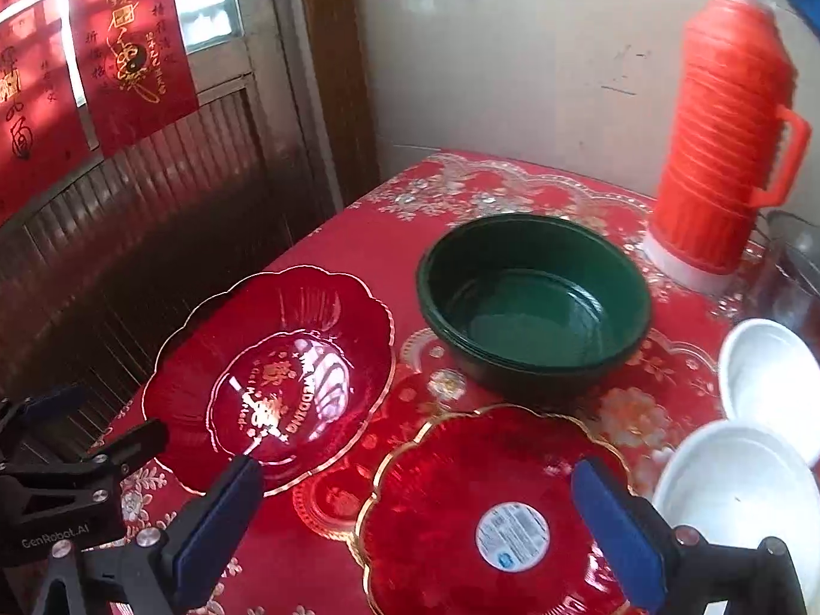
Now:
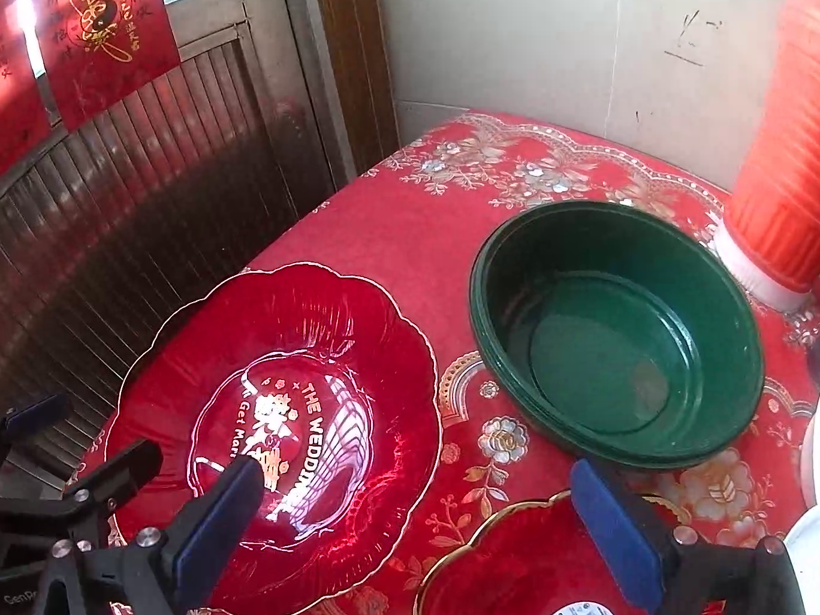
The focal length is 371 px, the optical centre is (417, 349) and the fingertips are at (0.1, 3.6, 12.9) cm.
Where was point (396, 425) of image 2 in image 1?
[367, 373]
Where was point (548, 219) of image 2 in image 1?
[482, 228]
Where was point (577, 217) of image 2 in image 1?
[506, 226]
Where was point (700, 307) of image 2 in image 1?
[609, 286]
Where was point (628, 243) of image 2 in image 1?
[547, 244]
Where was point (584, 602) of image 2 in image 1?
[515, 503]
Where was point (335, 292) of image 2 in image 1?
[326, 285]
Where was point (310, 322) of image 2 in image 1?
[306, 308]
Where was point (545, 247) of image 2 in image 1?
[481, 251]
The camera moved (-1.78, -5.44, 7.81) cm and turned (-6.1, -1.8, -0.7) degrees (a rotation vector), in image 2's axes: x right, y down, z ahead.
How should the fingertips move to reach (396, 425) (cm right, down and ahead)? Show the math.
Match in image 1: (367, 373)
Lens distortion: small
Corrected for the turn = (367, 373) rotated by (6.1, 1.8, 0.7) degrees = (379, 333)
Shift in y = 333 - 425 = -92 px
Pixels from centre = 333 - 349 = -16 px
Depth = (focal length × move down - pixels from centre × move ahead) / shift = (371 × (-5.44) - (-16) × 7.81) / (-92) = (-2018.24 - (-124.96)) / (-92) = -1893.28 / (-92) = 20.6 cm
Right of the camera = (x - centre x) × depth / focal length = (396 - 417) × 20.6 / 371 = -1.2 cm
Down from the camera = (y - centre y) × depth / focal length = (425 - 349) × 20.6 / 371 = 4.2 cm
From the fingertips = (right, down, depth) - fingertips = (-1.2, 4.2, 20.6) - (0.1, 3.6, 12.9) = (-1.3, 0.6, 7.7) cm
If I closed now, would that point be between the fingertips? no
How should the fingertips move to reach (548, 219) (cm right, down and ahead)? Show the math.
Match in image 1: (482, 228)
Lens distortion: too large to triangulate
Depth ≈ 21.6 cm
Right of the camera ≈ 8.4 cm
Down from the camera ≈ -8.3 cm
From the fingertips = (right, down, depth) - fingertips = (8.4, -8.3, 21.6) - (0.1, 3.6, 12.9) = (8.3, -11.9, 8.7) cm
If I closed now, would that point be between the fingertips? no
